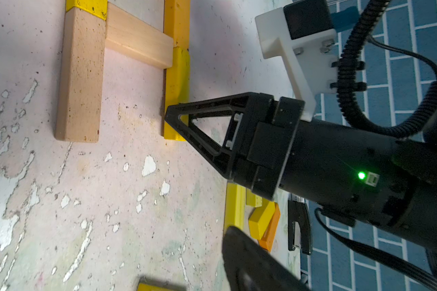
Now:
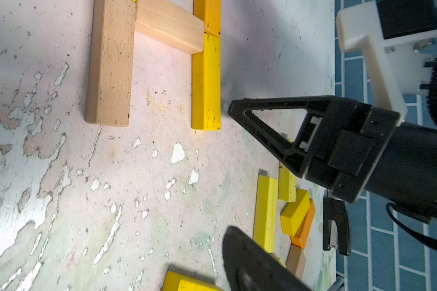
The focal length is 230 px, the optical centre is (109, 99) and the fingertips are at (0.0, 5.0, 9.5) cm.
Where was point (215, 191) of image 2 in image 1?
[185, 200]
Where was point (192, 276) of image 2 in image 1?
[164, 286]
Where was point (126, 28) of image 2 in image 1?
[96, 46]
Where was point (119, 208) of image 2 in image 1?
[90, 223]
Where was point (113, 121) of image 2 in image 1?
[82, 138]
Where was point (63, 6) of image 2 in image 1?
[32, 24]
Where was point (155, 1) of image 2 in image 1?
[125, 19]
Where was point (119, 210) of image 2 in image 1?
[89, 225]
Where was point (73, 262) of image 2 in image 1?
[41, 282]
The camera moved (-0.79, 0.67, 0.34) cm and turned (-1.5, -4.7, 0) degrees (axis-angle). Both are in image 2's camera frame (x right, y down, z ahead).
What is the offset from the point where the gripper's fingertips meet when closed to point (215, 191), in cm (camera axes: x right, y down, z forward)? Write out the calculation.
In image 1: (185, 200)
Lens distortion: small
Without the rotation = (185, 200) rotated by (1.5, 4.7, 0) degrees = (206, 196)
Shift in x = 206 - 215 = -9 px, too small to triangulate
Depth ~ 25.2 cm
Right of the camera ~ 11.5 cm
Down from the camera ~ 9.3 cm
From the fingertips = (right, down, depth) - fingertips = (11.5, 9.3, 25.2) - (0.0, 5.0, 9.5) = (11.5, 4.3, 15.7) cm
Between the fingers? no
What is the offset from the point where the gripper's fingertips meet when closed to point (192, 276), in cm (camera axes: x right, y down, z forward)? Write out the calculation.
In image 1: (164, 286)
Lens distortion: small
Without the rotation = (164, 286) rotated by (1.5, 4.7, 0) degrees = (183, 280)
Shift in x = 183 - 192 = -9 px, too small to triangulate
Depth ~ 22.5 cm
Right of the camera ~ 8.2 cm
Down from the camera ~ 16.1 cm
From the fingertips = (right, down, depth) - fingertips = (8.2, 16.1, 22.5) - (0.0, 5.0, 9.5) = (8.2, 11.1, 13.0) cm
Between the fingers? no
